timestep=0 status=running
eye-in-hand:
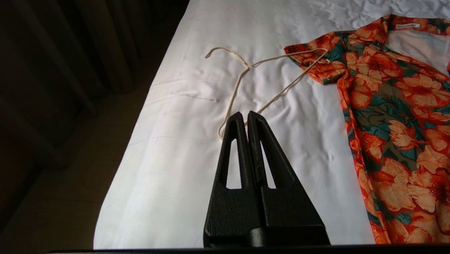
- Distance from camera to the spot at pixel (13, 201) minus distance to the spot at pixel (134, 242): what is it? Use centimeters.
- 38.4 cm behind.
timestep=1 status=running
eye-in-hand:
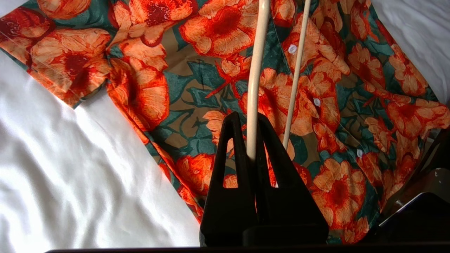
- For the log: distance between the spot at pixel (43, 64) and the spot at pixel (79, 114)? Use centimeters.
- 8.1 cm or so.
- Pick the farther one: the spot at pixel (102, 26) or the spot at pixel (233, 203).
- The spot at pixel (102, 26) is further away.
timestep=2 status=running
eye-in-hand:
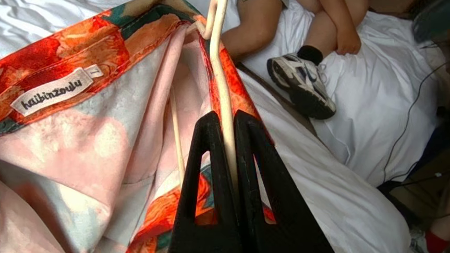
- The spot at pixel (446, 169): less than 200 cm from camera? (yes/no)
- Yes
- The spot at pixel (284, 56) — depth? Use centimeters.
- Roughly 116.4 cm.
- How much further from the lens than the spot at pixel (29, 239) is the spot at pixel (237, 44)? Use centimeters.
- Looks like 98.8 cm.
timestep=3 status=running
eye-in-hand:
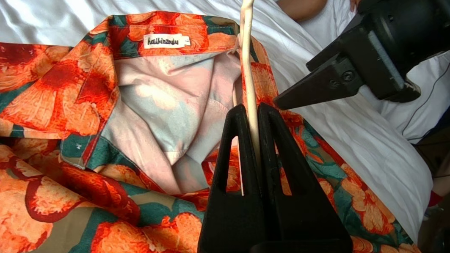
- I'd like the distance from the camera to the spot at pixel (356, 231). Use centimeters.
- I'd estimate 34.8 cm.
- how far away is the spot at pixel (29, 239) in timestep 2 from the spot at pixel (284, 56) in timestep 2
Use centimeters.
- Straight line: 103.4 cm.
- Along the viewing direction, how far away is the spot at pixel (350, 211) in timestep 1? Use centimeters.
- That's 35.7 cm.
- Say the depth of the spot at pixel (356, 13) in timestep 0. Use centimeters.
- I'd estimate 74.0 cm.
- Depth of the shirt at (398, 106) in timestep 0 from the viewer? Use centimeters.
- 46.9 cm.
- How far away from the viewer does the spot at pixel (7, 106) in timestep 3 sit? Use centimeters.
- Depth: 23.9 cm.
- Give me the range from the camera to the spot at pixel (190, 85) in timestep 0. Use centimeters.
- That's 47.2 cm.
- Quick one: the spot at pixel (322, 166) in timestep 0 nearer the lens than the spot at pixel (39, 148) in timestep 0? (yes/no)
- Yes
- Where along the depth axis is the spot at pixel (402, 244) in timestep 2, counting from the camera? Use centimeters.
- Looks like 58.4 cm.
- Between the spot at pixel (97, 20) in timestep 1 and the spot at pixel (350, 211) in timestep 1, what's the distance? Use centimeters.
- They're about 47.8 cm apart.
